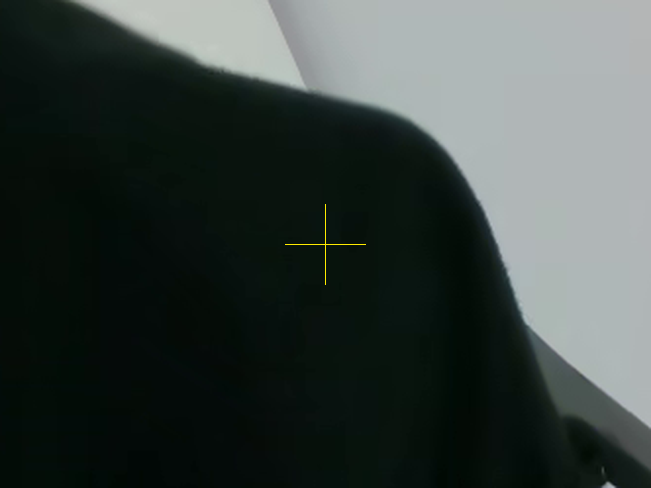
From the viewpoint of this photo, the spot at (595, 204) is 70.9 cm away.
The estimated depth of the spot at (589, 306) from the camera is 70.3 cm.
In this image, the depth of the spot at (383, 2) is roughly 76.9 cm.
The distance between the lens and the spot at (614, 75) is 71.3 cm.
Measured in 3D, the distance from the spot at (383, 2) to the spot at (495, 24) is 7.4 cm.
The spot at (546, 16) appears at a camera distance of 73.1 cm.
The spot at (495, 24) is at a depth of 74.2 cm.
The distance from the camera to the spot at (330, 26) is 78.0 cm.
